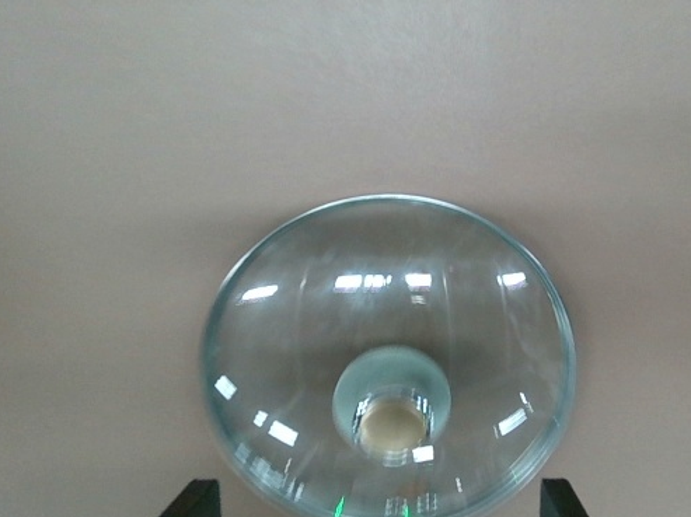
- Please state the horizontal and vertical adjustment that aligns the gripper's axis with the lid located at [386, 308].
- left: 0.8 cm, up: 3.5 cm
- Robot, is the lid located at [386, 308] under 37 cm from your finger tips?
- yes
